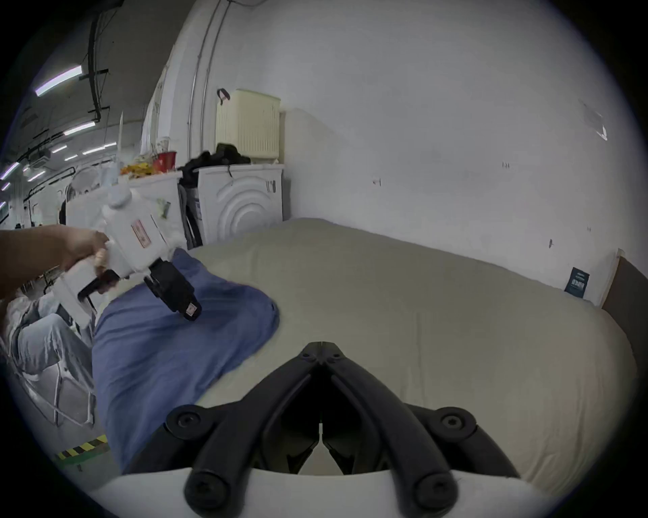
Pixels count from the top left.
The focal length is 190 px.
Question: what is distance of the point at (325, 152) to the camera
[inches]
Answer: 41.7 in

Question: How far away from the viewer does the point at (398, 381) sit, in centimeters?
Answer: 23.7 cm

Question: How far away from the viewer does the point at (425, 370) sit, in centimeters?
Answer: 24.8 cm

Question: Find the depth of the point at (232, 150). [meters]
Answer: 0.820 m

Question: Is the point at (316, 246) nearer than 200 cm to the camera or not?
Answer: Yes

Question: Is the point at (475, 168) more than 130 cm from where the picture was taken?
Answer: No

